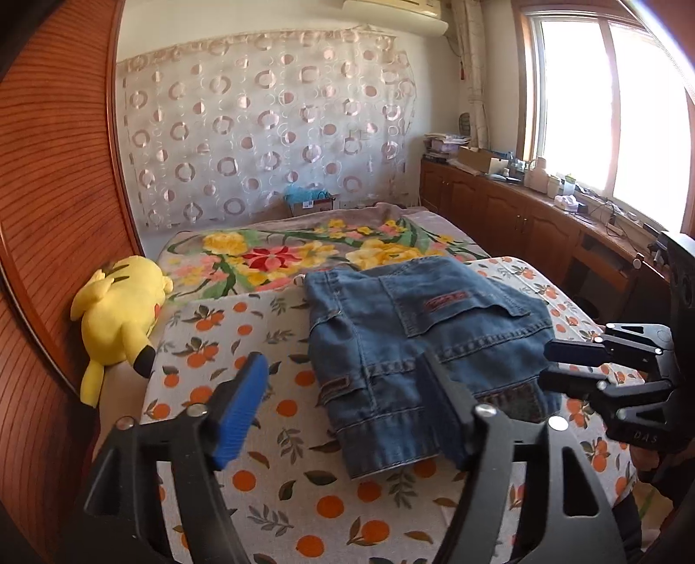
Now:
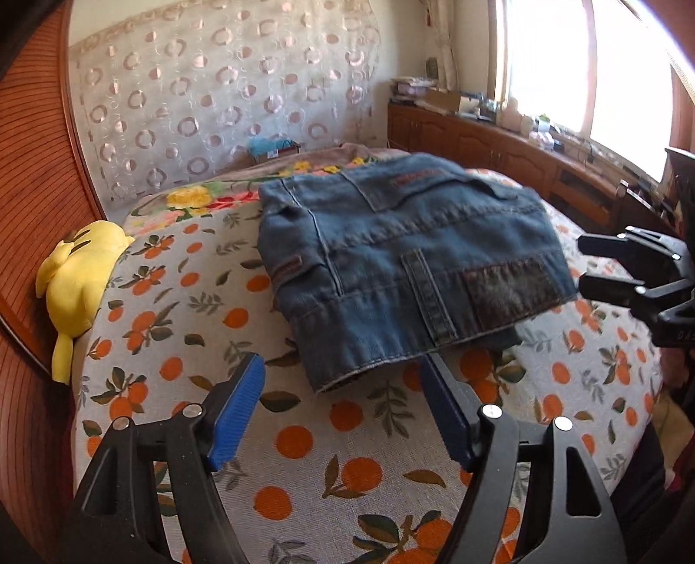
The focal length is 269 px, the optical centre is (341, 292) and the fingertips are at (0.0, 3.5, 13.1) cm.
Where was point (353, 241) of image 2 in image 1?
[389, 369]
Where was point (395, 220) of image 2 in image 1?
[423, 349]
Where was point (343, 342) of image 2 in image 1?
[374, 449]
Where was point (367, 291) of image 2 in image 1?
[395, 413]
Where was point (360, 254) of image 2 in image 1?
[393, 382]
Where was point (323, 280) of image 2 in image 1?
[364, 401]
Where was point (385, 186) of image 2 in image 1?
[418, 307]
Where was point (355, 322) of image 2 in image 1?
[384, 435]
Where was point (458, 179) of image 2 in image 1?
[480, 306]
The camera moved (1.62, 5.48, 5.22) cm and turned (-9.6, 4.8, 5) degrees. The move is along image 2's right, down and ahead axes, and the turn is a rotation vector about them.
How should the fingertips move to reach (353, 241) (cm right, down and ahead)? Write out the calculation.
Match in image 1: (389, 369)
Lens distortion: small
Corrected for the turn = (389, 369) rotated by (9.6, -4.8, -5) degrees = (369, 318)
Shift in y = 318 − 241 = 77 px
Pixels from centre = 318 − 292 = 26 px
Depth = (focal length × move down − pixels from centre × move ahead) / shift = (269 × 5.48 − 26 × 5.22) / 77 = (1474.12 − 135.72) / 77 = 1338.4 / 77 = 17.4 cm
Right of the camera = (x − centre x) × depth / focal length = (353 − 341) × 17.4 / 269 = 0.8 cm
Down from the camera = (y − centre y) × depth / focal length = (241 − 292) × 17.4 / 269 = -3.3 cm
Offset = (right, down, depth) − fingertips = (0.8, -3.3, 17.4) − (0.0, 3.5, 13.1) = (0.8, -6.8, 4.3) cm
Would the fingertips close on that exact spot? no
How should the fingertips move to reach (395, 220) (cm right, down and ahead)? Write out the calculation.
Match in image 1: (423, 349)
Lens distortion: small
Corrected for the turn = (423, 349) rotated by (9.6, -4.8, -5) degrees = (400, 296)
Shift in y = 296 − 220 = 76 px
Pixels from centre = 296 − 292 = 4 px
Depth = (focal length × move down − pixels from centre × move ahead) / shift = (269 × 5.48 − 4 × 5.22) / 76 = (1474.12 − 20.88) / 76 = 1453.24 / 76 = 19.1 cm
Right of the camera ≈ 4.0 cm
Down from the camera ≈ -5.3 cm
Offset = (right, down, depth) − fingertips = (4.0, -5.3, 19.1) − (0.0, 3.5, 13.1) = (4.0, -8.8, 6.0) cm
Would the fingertips close on that exact spot? no
